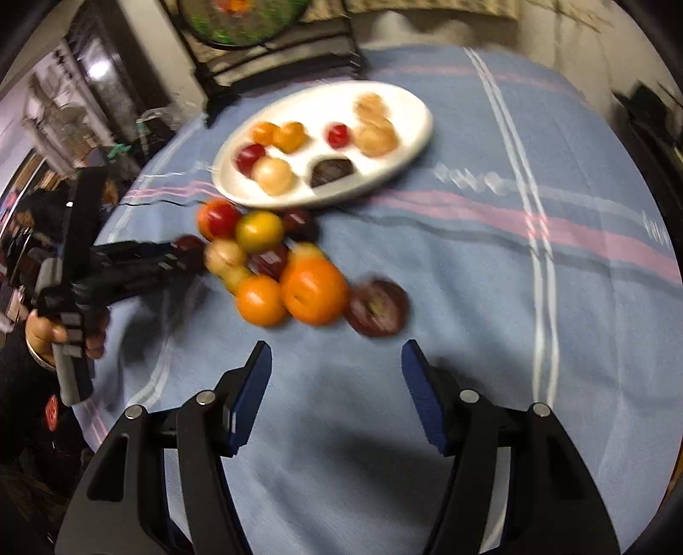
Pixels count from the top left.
- How far does the camera sit from the surface at (415, 462) in cm? Digits only.
= 12.4
- the depth at the surface at (417, 423) in cm? Digits only.
= 13.6
- Estimate the distance from the camera to the surface at (468, 98). Report lengths in cm. Digits only.
= 26.5
- How far away does the surface at (258, 229) sit from the point where this was shot in cm? Digits only.
= 21.1
- Tell me which of the surface at (499, 290) and the surface at (538, 398) is more distant from the lens.
= surface at (499, 290)
- How far away from the viewer does the surface at (178, 119) sit in cm? Digits only.
= 88.7
